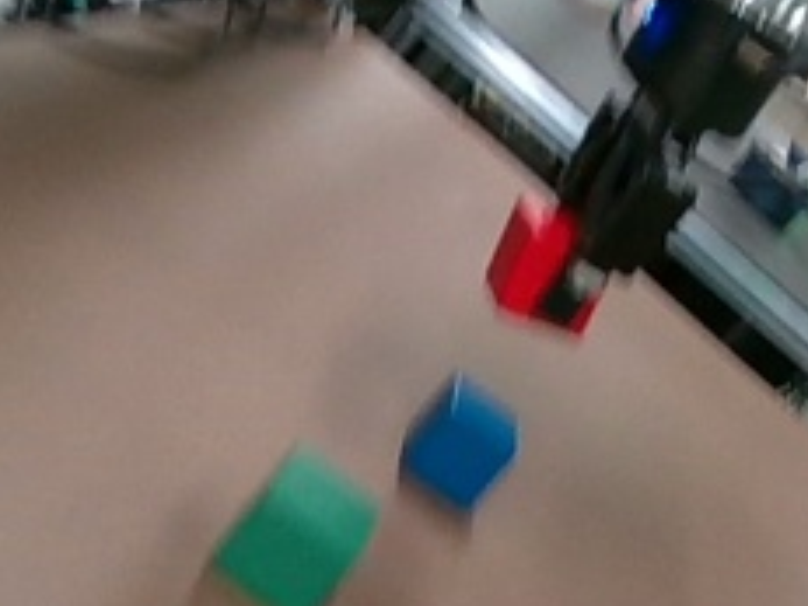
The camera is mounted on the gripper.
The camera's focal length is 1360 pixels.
(1) Asked which side of the block located at (288, 555) the small deep-blue cube located at (459, 450) is on, which answer would be a lie, right or left?
Solution: left
(2) If the aim is to nudge the block located at (288, 555) so it ends up nearer the small deep-blue cube located at (459, 450), should the gripper contact the block located at (288, 555) on its left or right side from the camera's perspective?
Solution: left
(3) Discarding the one that sits lower in the picture, which of the block located at (288, 555) or the small deep-blue cube located at (459, 450) is kept?
Solution: the small deep-blue cube
